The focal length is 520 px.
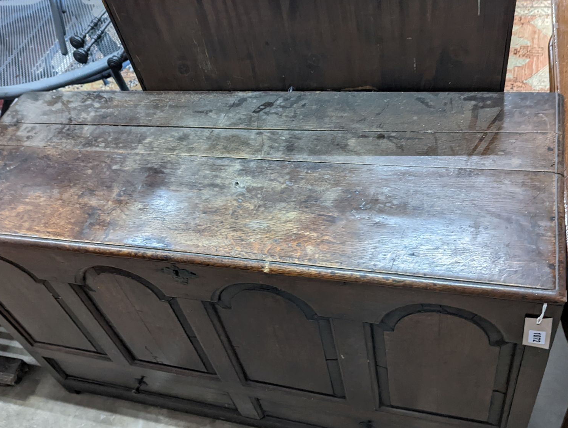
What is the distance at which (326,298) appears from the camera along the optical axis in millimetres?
984

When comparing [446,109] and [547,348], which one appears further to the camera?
[446,109]

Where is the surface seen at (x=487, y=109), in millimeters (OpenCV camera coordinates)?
(434, -224, 1126)

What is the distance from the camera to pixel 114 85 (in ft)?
9.56

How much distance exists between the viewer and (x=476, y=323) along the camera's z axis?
3.13ft

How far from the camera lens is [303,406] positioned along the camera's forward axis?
1393 mm

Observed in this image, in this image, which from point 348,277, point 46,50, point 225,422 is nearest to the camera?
point 348,277

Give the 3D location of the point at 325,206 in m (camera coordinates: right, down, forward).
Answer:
(0.08, -0.01, 1.01)

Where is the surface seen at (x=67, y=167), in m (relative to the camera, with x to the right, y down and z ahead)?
(-0.52, -0.11, 1.23)

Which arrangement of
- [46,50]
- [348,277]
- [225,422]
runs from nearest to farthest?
[348,277] < [225,422] < [46,50]

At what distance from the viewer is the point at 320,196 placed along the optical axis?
103 centimetres

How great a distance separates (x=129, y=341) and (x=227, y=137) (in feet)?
2.07

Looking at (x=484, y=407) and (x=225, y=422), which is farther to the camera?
(x=225, y=422)

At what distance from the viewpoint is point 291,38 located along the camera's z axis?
1264 mm

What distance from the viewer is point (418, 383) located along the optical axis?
1.16 metres

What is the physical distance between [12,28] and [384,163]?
84.3 inches

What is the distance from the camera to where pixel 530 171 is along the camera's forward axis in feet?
3.26

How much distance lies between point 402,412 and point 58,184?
0.98m

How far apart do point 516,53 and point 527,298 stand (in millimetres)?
2059

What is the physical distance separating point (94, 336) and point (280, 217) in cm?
73

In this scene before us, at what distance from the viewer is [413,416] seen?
1269 mm

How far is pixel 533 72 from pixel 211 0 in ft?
5.81

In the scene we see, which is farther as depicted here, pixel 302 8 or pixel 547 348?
pixel 302 8
